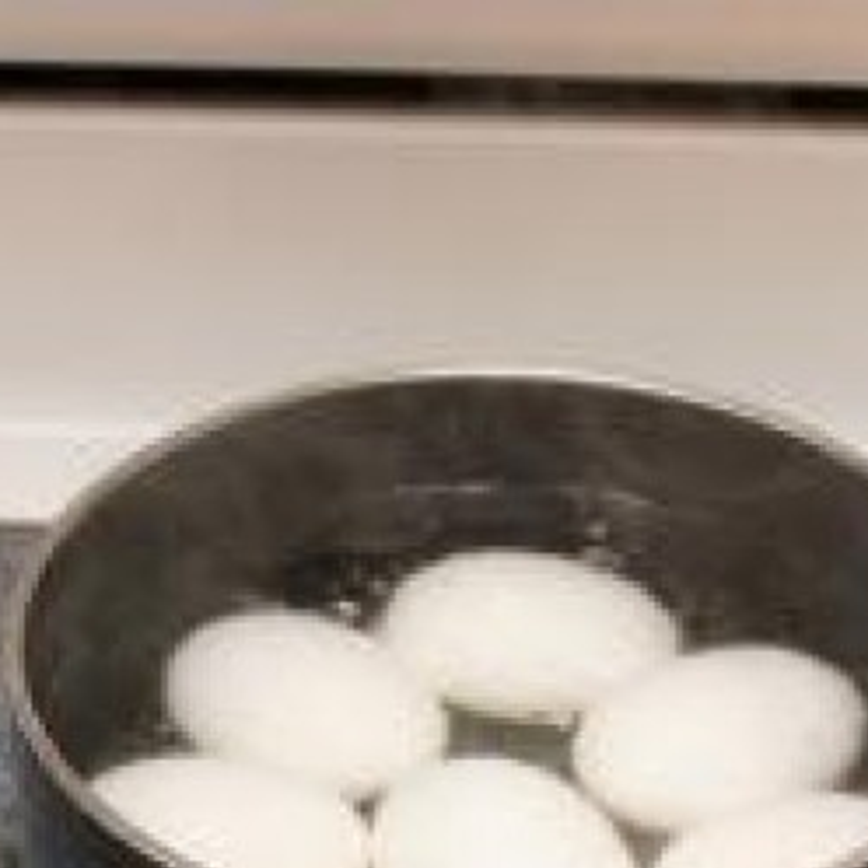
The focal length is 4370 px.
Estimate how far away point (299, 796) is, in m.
0.82
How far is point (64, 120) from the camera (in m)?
0.94
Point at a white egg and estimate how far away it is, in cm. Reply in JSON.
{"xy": [523, 631], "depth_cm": 86.4}
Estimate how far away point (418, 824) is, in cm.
81.1
